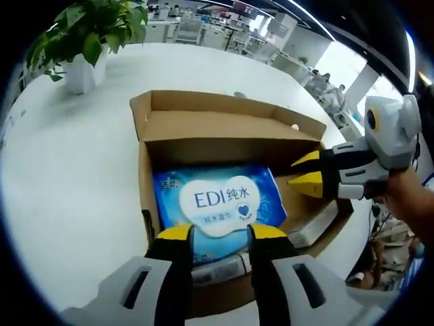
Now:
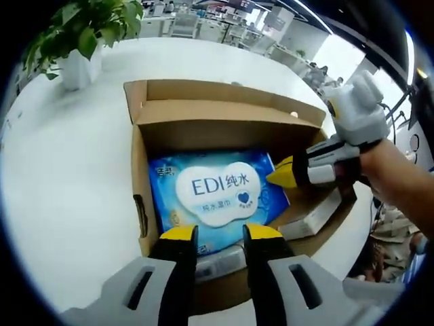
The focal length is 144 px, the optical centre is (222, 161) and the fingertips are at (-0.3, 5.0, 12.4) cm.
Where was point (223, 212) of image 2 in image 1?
[224, 224]
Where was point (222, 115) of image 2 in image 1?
[224, 132]
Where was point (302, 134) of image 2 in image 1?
[302, 149]
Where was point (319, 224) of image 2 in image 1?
[314, 236]
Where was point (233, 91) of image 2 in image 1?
[236, 103]
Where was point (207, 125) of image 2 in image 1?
[210, 143]
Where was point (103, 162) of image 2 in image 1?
[107, 170]
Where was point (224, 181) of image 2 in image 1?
[225, 194]
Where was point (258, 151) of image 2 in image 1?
[259, 165]
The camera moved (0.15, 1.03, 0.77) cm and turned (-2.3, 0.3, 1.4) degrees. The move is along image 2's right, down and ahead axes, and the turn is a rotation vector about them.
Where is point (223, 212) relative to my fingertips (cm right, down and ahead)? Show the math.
Same point in image 1: (224, 224)
Lens distortion: small
With the camera's turn undone = (224, 224) rotated by (2.3, -0.3, -1.4) degrees = (225, 217)
Parallax in y = 217 - 212 = 5 px, too small to triangulate
Depth by eye ≈ 14.9 cm
Right of the camera ≈ 0.1 cm
Down from the camera ≈ 5.6 cm
Offset = (right, down, depth) - fingertips = (0.1, 5.6, 14.9) - (-0.3, 5.0, 12.4) = (0.4, 0.6, 2.5) cm
Between the fingers? no
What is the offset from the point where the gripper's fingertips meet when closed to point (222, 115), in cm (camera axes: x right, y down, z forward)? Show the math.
Same point in image 1: (224, 132)
Lens distortion: small
With the camera's turn undone = (224, 132) rotated by (2.3, -0.3, -1.4) degrees = (222, 126)
Parallax in y = 126 - 115 = 11 px
Pixels from centre = 126 - 161 = -35 px
Depth = (focal length * move down - pixels from centre * move ahead) / parallax = (144 * 1.03 - (-35) * 0.77) / 11 = (148.32 - (-26.95)) / 11 = 175.27 / 11 = 15.9 cm
Right of the camera ≈ 0.0 cm
Down from the camera ≈ -5.3 cm
Offset = (right, down, depth) - fingertips = (0.0, -5.3, 15.9) - (-0.3, 5.0, 12.4) = (0.3, -10.3, 3.5) cm
Between the fingers? no
